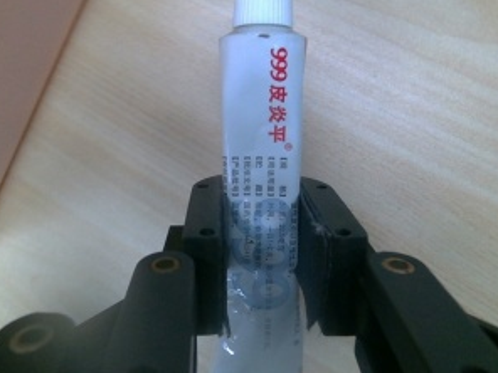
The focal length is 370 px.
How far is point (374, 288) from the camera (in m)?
0.07
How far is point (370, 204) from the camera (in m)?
0.13
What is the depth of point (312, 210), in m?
0.09
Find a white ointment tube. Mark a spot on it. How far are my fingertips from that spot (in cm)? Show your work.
Where the fingertips would meet: at (255, 205), depth ≈ 11.2 cm
White ointment tube: at (263, 49), depth ≈ 8.4 cm
Ahead = object depth - fingertip depth = 8.4 - 11.2 = -2.8 cm
Right of the fingertips ≈ 0.0 cm
Down from the fingertips ≈ -3.7 cm
Straight-line distance = √(ahead² + right² + down²) = √((-2.8)² + 0.0² + (-3.7)²) = 4.6 cm
